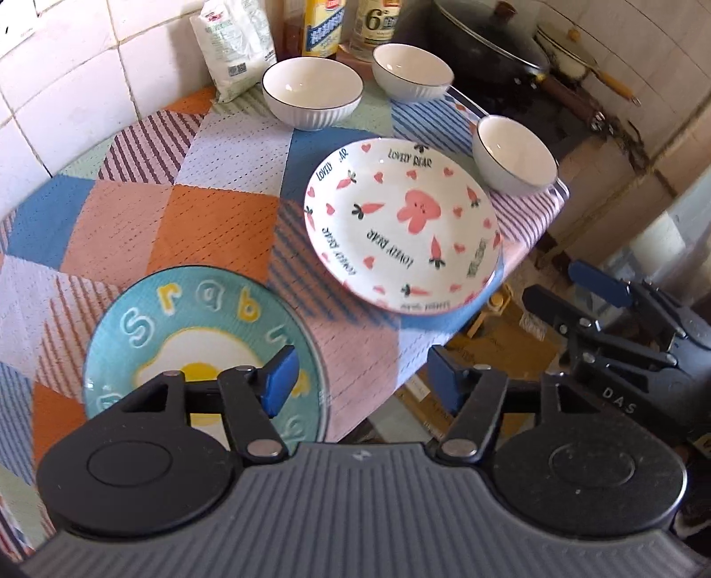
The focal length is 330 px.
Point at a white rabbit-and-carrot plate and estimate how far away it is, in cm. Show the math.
Pixel: (400, 227)
Opposite edges: (318, 166), (486, 286)
Size in the image = sqrt((486 - 318)^2 + (286 - 166)^2) = 206 px
Actual size ≈ 19.9 cm
Distance = focal length * actual size / size in the image = 330 * 19.9 / 206 = 31.9 cm
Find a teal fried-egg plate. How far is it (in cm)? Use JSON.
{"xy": [200, 329], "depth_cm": 24.8}
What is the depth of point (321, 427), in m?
0.215
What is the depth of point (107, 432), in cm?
5.3
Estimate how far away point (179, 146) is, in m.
0.335
